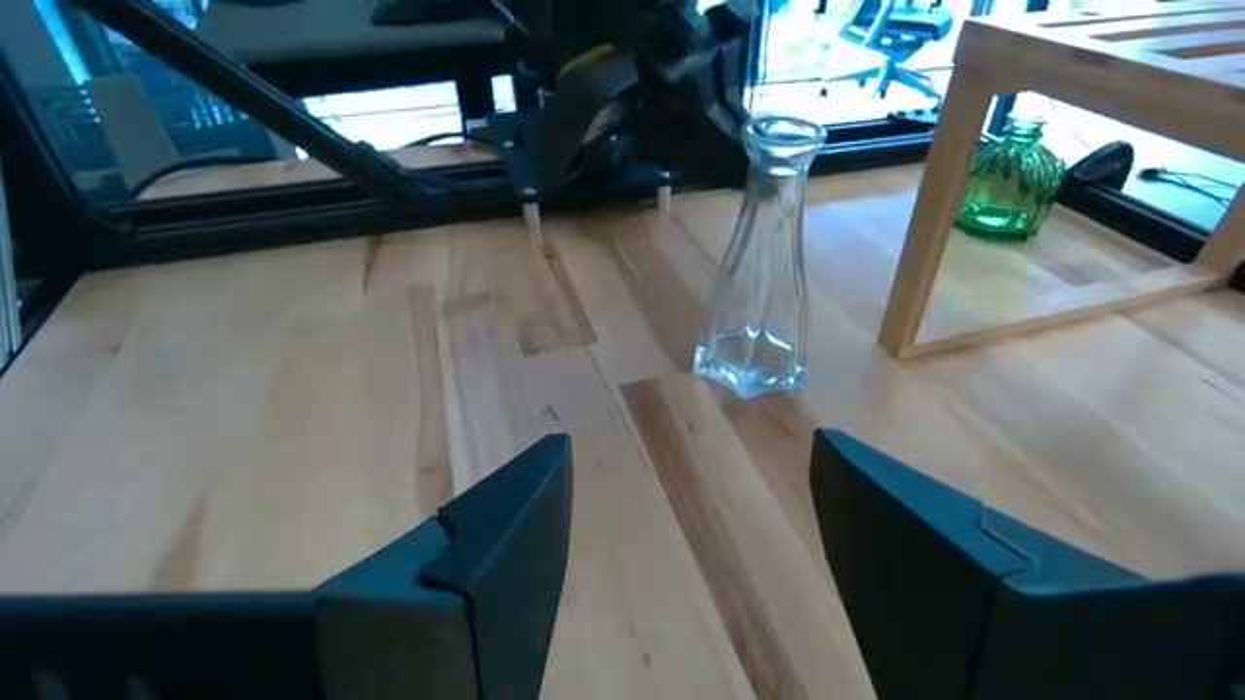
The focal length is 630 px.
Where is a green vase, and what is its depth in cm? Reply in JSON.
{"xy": [1018, 168], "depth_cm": 44.5}
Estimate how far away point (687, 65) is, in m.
0.29
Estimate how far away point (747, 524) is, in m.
0.26
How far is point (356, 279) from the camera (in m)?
0.42
